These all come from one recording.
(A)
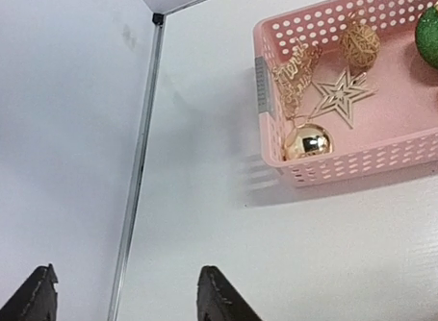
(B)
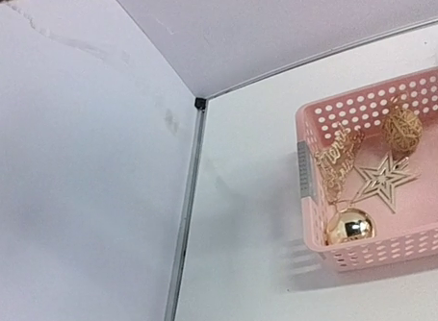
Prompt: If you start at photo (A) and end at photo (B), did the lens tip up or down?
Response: Up

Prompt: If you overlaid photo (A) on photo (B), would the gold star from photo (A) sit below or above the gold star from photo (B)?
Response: Above

